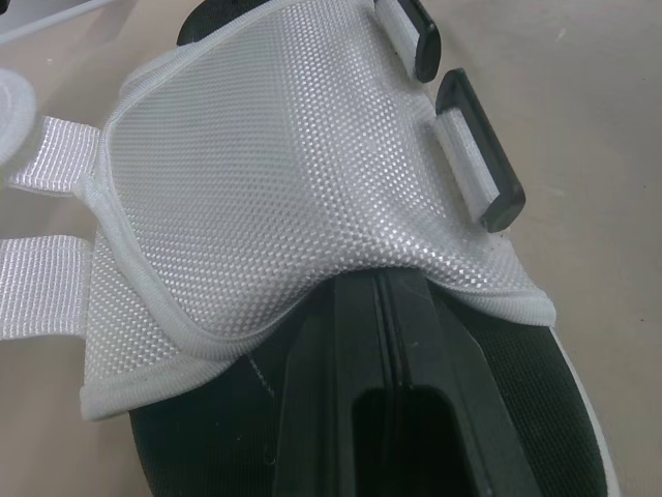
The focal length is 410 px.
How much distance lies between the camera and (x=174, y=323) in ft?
0.302

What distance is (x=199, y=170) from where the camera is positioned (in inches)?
4.23

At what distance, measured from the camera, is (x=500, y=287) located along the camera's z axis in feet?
0.292

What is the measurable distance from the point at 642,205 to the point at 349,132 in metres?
0.090

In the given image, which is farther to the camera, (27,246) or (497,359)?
(27,246)

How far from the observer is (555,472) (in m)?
0.079

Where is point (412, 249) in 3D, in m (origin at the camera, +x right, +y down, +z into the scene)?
(0.015, 0.000, 0.076)

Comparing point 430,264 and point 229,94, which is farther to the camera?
point 229,94

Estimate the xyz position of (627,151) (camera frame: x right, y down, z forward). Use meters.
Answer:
(0.097, -0.032, 0.132)

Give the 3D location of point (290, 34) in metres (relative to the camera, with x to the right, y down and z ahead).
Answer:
(-0.012, -0.061, 0.115)

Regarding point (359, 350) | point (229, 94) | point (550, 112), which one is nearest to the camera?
point (359, 350)

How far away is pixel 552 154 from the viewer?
0.140m

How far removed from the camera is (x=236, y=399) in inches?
3.46

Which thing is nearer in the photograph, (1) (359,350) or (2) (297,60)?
(1) (359,350)

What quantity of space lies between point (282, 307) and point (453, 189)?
1.80 inches

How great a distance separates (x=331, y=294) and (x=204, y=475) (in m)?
0.055

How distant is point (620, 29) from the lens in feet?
0.590

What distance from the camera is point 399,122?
9.8cm

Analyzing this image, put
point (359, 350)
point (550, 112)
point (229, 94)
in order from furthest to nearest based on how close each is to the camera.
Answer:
point (550, 112)
point (229, 94)
point (359, 350)

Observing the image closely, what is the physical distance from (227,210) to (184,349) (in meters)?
0.033

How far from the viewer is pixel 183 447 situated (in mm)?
92

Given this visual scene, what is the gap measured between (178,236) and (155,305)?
18mm

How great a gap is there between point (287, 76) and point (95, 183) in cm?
7.1
